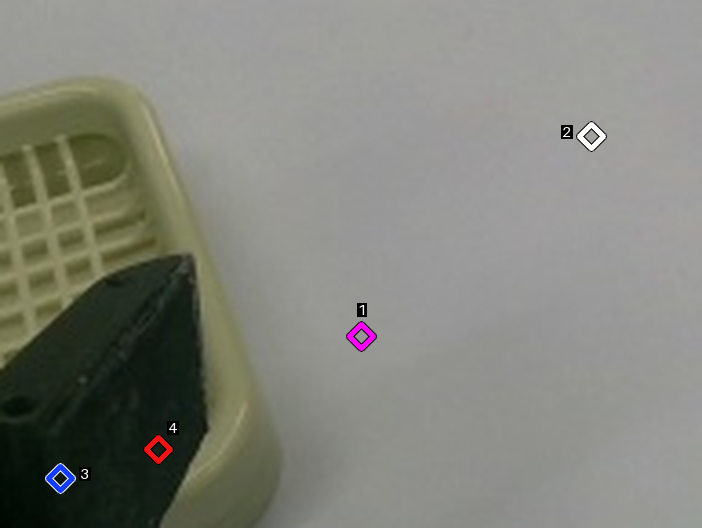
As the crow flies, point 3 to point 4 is 1.8 cm.
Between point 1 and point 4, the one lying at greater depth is point 1.
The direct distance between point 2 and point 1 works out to 10.0 cm.
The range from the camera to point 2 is 24.2 cm.
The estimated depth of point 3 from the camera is 6.8 cm.
